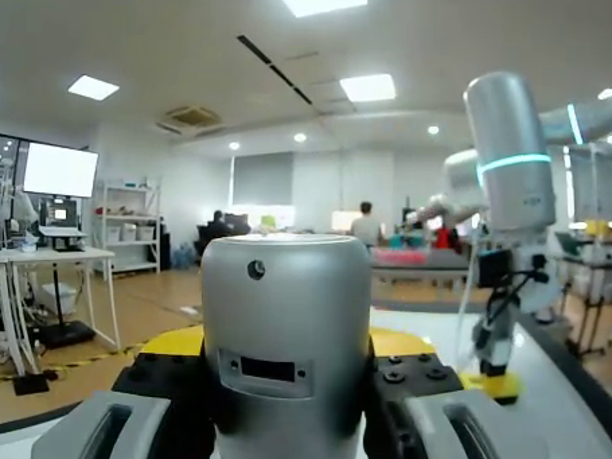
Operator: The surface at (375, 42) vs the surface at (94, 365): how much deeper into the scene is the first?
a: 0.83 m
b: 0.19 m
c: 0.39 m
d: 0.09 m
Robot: a
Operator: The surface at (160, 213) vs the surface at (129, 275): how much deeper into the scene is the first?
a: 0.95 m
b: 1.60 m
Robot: a
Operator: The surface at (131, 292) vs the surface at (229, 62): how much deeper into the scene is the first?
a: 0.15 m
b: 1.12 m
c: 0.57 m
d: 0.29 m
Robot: c
